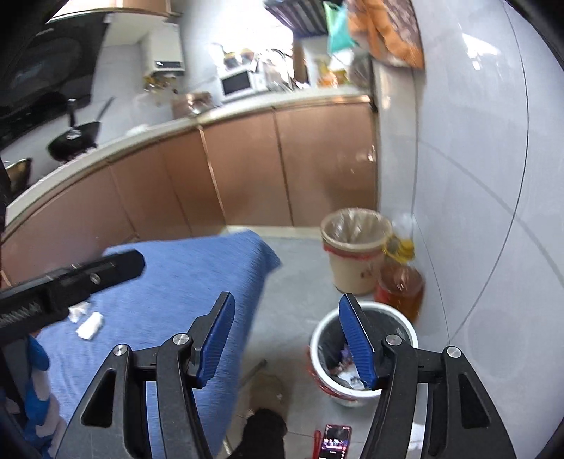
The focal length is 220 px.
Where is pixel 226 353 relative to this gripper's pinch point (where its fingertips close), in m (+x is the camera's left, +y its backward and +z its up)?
(0.078, -0.118, -0.109)

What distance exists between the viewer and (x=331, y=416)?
464 millimetres

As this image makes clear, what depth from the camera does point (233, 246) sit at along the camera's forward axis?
438 mm

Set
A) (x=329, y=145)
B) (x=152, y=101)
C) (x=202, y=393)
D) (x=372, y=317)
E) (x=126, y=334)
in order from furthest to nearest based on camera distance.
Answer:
(x=152, y=101) → (x=329, y=145) → (x=372, y=317) → (x=126, y=334) → (x=202, y=393)

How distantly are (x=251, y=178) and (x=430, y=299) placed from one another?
0.974 m

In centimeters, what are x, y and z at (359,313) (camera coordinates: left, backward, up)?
(-3.4, -9.3, -3.4)

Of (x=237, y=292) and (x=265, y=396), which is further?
(x=265, y=396)

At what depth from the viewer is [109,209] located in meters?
0.595

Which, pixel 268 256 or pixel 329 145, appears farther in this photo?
pixel 329 145

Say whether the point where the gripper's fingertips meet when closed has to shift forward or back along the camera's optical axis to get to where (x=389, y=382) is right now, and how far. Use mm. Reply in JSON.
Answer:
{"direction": "back", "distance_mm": 75}

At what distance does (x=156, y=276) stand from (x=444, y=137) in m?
0.724

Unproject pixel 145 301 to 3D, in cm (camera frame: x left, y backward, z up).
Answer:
(26.9, -33.8, -11.6)

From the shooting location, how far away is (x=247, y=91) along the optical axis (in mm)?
1266

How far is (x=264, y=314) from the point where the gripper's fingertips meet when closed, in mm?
768

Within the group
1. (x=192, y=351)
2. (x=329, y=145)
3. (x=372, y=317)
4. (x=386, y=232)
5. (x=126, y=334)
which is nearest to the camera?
(x=192, y=351)

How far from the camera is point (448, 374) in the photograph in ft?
0.163

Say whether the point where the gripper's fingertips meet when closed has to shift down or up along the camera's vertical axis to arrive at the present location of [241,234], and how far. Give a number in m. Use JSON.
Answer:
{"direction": "up", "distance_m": 0.050}

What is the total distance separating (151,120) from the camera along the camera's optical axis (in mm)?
1179

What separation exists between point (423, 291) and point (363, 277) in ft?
0.805

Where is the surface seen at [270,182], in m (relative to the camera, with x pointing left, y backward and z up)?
(0.085, -1.087, 0.298)

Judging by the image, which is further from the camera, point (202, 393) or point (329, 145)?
point (329, 145)

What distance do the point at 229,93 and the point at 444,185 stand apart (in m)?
1.533

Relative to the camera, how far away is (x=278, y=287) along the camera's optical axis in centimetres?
96.0

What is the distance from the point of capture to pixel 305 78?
116.0 centimetres

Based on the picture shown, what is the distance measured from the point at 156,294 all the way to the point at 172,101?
1.697 m

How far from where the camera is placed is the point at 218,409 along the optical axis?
0.185 metres

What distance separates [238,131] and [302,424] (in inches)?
48.07
